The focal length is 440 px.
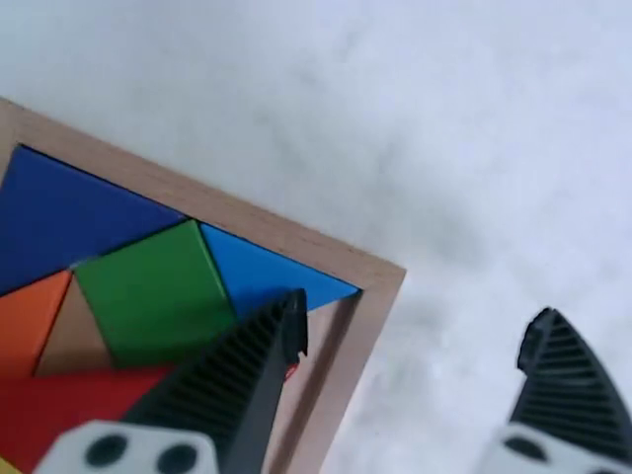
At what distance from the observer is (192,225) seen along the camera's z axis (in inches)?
4.71

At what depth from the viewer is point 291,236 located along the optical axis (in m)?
0.12

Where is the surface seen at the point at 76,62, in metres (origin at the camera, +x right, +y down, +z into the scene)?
(-0.068, -0.047, 0.120)

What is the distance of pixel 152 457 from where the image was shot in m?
0.07

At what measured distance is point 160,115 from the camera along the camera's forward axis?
12.4cm

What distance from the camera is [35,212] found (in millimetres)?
117

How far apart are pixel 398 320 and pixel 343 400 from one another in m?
0.03

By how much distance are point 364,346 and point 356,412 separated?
0.077 feet

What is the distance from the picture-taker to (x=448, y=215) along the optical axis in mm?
134

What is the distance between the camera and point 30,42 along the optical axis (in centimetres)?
11.9

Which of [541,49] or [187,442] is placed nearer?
[187,442]

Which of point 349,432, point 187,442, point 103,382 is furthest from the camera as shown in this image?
point 349,432

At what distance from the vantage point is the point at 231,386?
0.290 feet

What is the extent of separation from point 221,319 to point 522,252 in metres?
0.09

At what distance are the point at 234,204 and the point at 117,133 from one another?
3.8cm

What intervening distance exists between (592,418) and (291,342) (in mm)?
68

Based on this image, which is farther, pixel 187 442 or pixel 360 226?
pixel 360 226

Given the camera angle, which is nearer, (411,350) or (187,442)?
(187,442)

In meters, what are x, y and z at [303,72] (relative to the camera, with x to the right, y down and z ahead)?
(-0.007, -0.047, 0.126)

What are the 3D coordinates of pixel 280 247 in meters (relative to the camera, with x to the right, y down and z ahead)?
(-0.013, 0.003, 0.123)

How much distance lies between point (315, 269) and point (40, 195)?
74 millimetres

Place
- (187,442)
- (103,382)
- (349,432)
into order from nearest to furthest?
(187,442)
(103,382)
(349,432)

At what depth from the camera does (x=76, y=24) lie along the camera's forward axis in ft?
0.39
